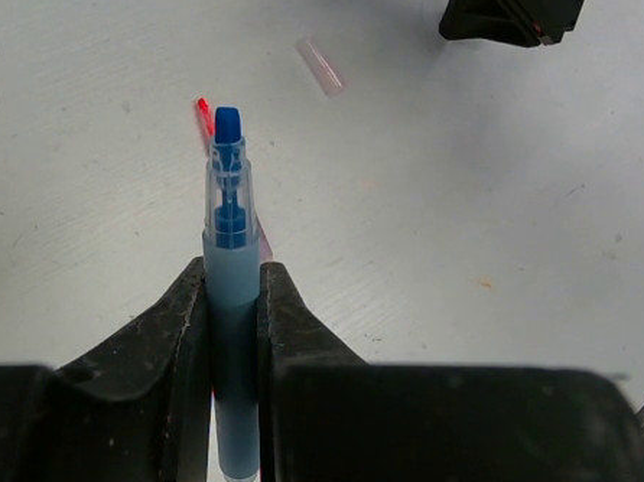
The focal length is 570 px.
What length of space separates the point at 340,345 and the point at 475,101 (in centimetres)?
35.7

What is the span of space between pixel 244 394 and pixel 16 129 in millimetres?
237

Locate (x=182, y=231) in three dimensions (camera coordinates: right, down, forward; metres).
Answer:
(-0.079, -0.005, 0.315)

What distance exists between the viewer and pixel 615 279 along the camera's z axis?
443 millimetres

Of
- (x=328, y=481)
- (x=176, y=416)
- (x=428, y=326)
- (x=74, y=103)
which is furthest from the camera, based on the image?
(x=428, y=326)

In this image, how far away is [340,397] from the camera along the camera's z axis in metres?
0.03

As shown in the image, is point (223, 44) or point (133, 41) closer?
point (133, 41)

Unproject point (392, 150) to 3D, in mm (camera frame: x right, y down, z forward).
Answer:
(46, -60, 378)

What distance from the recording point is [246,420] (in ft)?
0.41

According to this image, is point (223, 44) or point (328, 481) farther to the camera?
point (223, 44)

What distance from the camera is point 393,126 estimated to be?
38.1 cm

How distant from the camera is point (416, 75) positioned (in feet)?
1.29

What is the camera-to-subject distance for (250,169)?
33.6cm

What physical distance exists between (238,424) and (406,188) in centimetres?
27.3

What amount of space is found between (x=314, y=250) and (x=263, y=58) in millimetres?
124

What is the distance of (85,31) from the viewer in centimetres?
30.5

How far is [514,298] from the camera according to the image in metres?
0.40

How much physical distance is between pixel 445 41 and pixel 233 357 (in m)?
0.35

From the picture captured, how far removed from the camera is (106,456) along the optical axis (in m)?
0.05

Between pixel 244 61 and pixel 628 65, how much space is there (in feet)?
1.08

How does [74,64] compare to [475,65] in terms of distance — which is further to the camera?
[475,65]

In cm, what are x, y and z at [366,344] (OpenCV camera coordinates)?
(2.6, 6.2, 35.3)

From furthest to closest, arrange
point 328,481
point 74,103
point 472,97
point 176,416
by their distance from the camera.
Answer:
point 472,97 > point 74,103 > point 176,416 > point 328,481
